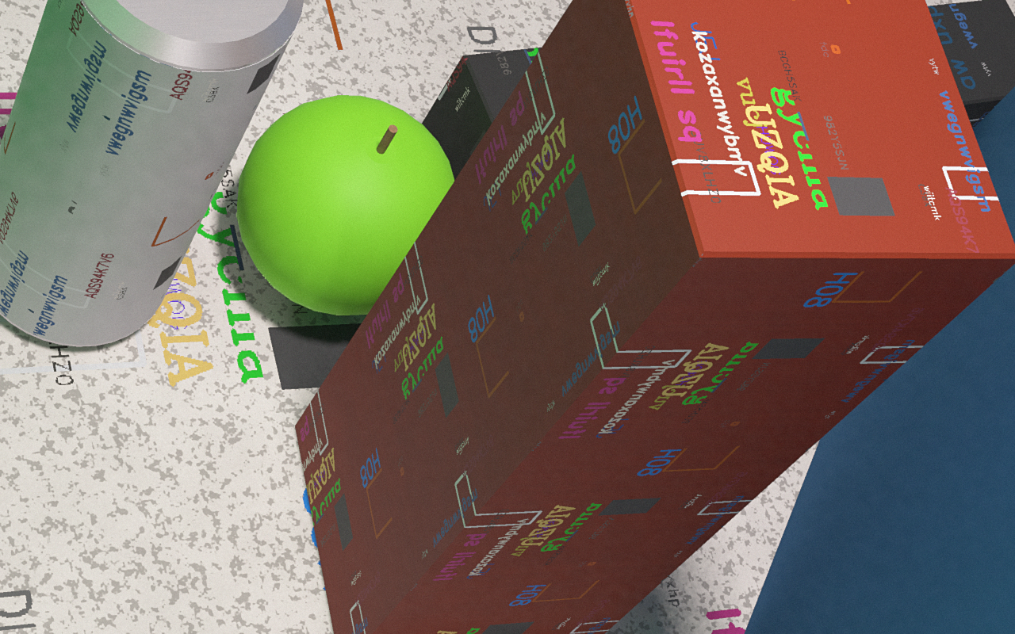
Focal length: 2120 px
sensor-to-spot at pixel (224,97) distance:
47 cm
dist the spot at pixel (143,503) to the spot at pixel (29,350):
5 cm
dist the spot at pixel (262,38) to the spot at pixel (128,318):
12 cm
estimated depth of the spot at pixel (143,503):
54 cm
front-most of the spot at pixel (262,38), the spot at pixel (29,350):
the spot at pixel (262,38)
